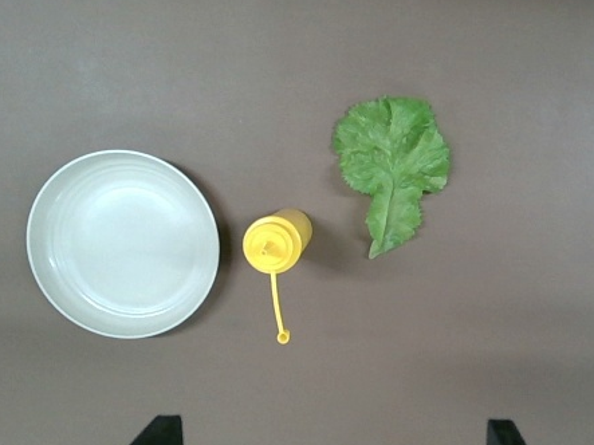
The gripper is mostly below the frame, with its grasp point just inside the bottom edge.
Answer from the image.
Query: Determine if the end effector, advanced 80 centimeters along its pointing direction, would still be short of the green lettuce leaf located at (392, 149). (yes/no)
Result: No.
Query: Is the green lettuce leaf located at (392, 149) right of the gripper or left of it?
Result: Right.
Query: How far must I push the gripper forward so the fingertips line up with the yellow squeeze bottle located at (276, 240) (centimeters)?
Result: ~25.1 centimeters.
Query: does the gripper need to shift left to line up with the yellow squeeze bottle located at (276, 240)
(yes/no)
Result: Yes.
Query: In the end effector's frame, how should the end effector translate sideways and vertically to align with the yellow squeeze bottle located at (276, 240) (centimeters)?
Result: 6.3 centimeters left, 3.2 centimeters up.
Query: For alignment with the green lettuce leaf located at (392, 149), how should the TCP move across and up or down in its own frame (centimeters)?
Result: 3.3 centimeters right, 11.2 centimeters up.
